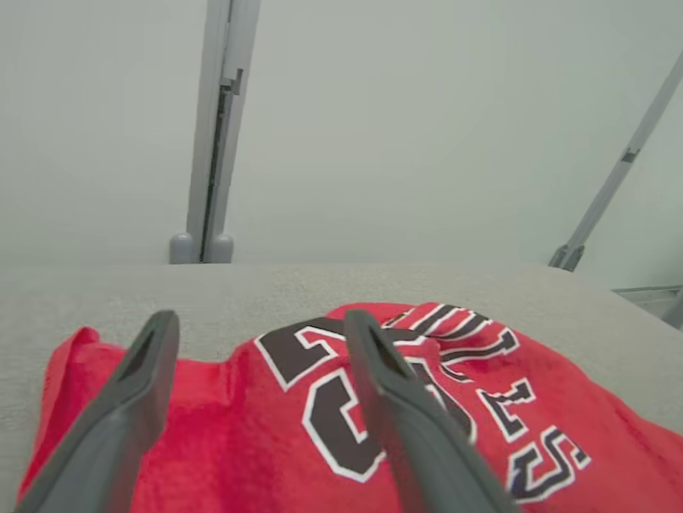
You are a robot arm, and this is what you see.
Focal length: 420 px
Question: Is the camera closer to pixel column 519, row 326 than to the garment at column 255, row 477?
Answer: no

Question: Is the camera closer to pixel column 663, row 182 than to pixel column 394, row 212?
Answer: no

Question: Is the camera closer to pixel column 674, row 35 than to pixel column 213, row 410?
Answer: no

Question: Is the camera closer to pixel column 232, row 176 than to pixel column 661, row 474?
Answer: no

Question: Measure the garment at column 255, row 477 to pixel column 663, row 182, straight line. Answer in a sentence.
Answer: The straight-line distance between the garment at column 255, row 477 and pixel column 663, row 182 is 146.4cm.

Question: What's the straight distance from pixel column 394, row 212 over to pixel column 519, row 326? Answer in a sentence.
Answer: Between pixel column 394, row 212 and pixel column 519, row 326, the distance is 47.7cm.

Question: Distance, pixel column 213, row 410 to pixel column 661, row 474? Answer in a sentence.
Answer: The straight-line distance between pixel column 213, row 410 and pixel column 661, row 474 is 24.1cm.

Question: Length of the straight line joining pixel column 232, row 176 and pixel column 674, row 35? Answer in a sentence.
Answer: The actual distance between pixel column 232, row 176 and pixel column 674, row 35 is close to 97.5cm.

